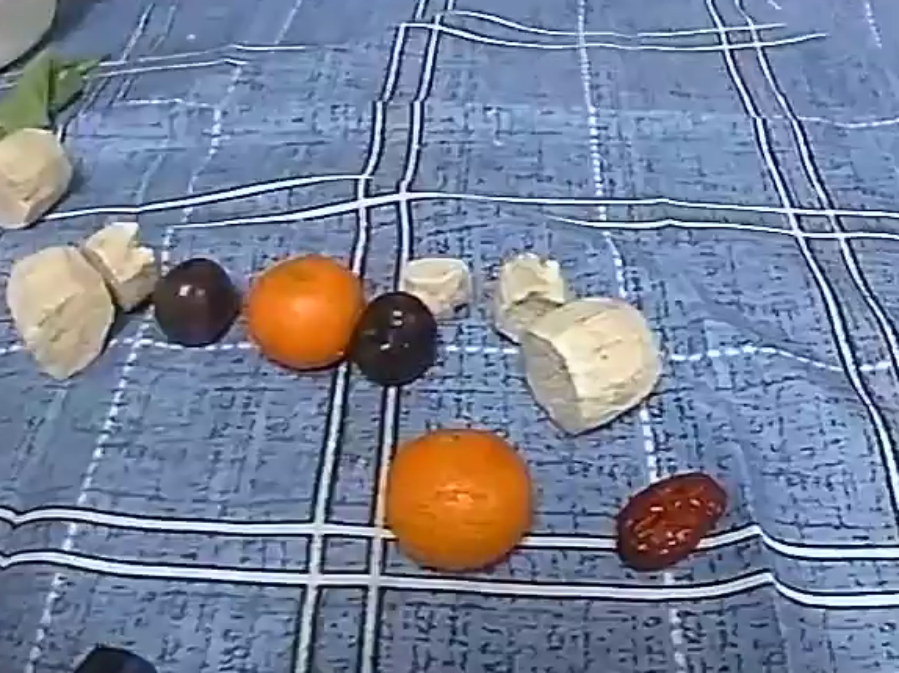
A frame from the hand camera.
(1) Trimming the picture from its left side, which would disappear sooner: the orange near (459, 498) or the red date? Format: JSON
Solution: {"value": "the orange"}
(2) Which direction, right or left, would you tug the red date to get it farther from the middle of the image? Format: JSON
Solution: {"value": "right"}
